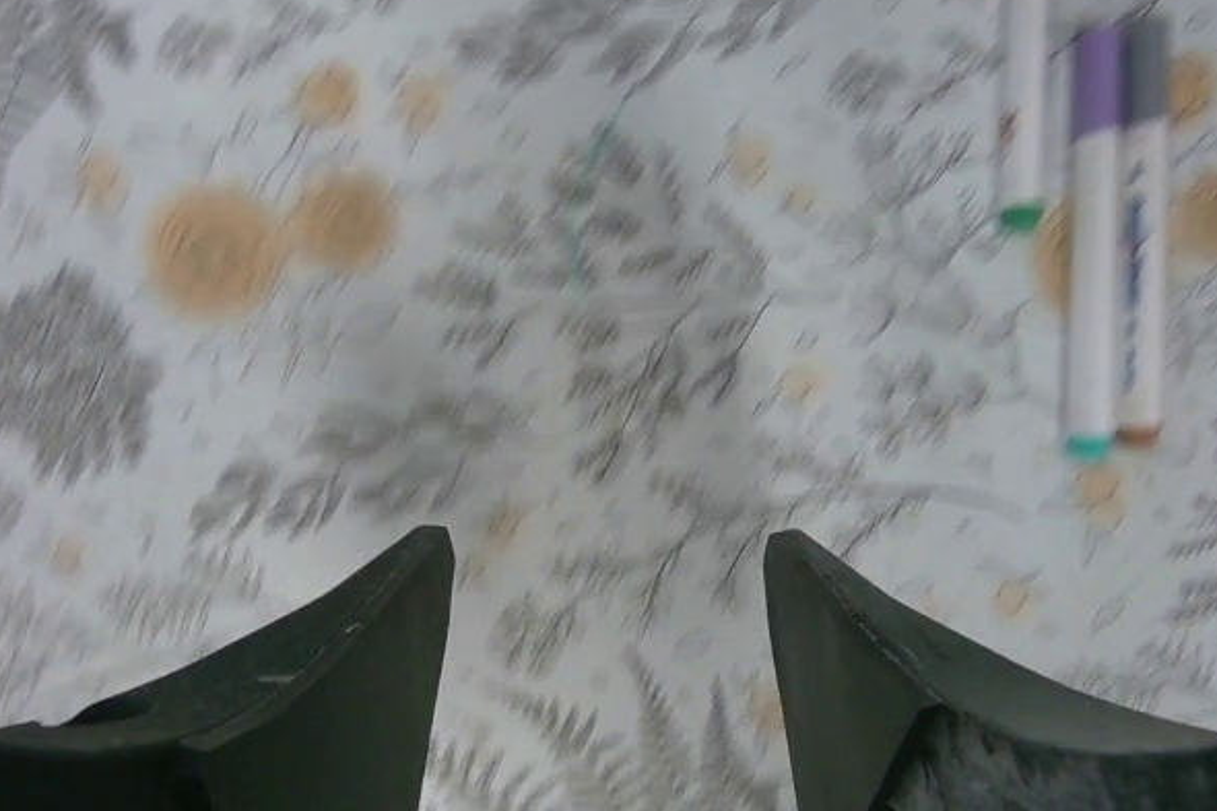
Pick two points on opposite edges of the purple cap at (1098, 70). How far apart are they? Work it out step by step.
Actual size ≈ 3.0 cm
Endpoints: (1098, 27), (1098, 131)
Size in the image = 131 − 27 = 104 px
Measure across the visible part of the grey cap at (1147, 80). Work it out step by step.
Actual size ≈ 3.0 cm
Endpoints: (1147, 17), (1147, 120)
Size in the image = 120 − 17 = 103 px
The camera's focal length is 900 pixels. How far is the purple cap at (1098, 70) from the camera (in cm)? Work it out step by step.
Distance = focal length × actual size ÷ size in the image = 900 × 3.0 ÷ 104 = 26.0 cm
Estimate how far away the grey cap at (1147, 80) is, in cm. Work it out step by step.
Distance = focal length × actual size ÷ size in the image = 900 × 3.0 ÷ 103 = 26.2 cm
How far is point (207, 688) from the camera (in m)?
0.08
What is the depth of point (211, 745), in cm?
6.2
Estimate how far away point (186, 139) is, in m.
0.26
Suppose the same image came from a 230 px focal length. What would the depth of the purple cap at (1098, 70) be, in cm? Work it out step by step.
Distance = focal length × actual size ÷ size in the image = 230 × 3.0 ÷ 104 = 6.6 cm
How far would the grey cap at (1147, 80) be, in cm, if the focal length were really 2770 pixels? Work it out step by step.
Distance = focal length × actual size ÷ size in the image = 2770 × 3.0 ÷ 103 = 80.7 cm
